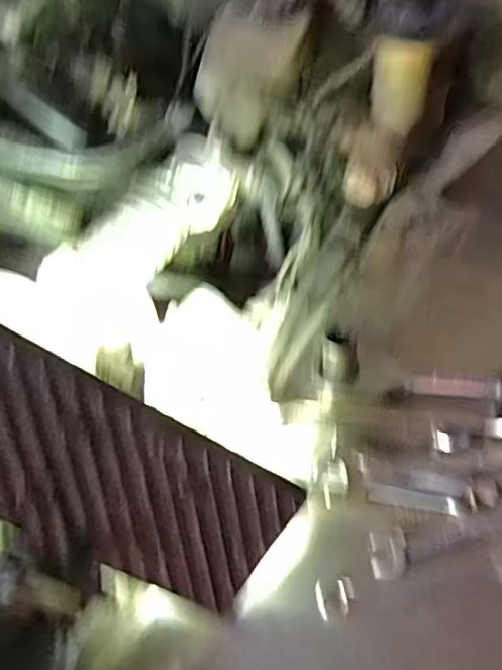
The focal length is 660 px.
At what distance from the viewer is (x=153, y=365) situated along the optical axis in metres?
0.635

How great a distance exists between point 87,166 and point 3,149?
7.2 centimetres

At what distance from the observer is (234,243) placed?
1.033m

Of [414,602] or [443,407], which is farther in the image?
[443,407]

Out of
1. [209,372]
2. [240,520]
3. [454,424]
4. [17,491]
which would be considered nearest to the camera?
[17,491]

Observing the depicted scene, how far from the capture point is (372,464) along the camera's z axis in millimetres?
447

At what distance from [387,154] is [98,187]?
0.887 ft

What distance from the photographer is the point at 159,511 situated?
366 millimetres

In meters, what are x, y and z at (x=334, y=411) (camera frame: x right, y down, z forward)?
(0.061, 0.057, 0.469)

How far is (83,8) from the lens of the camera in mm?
797

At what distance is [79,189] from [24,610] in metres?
0.411

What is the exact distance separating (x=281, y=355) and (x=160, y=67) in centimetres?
48.1

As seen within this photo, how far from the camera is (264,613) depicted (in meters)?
0.415

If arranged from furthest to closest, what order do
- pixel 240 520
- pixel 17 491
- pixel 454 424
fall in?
pixel 454 424, pixel 240 520, pixel 17 491

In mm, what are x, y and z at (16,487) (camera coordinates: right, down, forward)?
(-119, 79, 343)

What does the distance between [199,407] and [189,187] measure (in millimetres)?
205

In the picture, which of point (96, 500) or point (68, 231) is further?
point (68, 231)

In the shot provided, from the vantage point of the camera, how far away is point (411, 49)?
0.482m

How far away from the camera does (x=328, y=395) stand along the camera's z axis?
0.476 m

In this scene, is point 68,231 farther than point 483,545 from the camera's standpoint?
Yes

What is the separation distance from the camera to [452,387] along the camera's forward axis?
474 mm

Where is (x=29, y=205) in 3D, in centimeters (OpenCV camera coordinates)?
(-20.5, -11.8, 64.6)

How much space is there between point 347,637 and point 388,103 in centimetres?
39.3
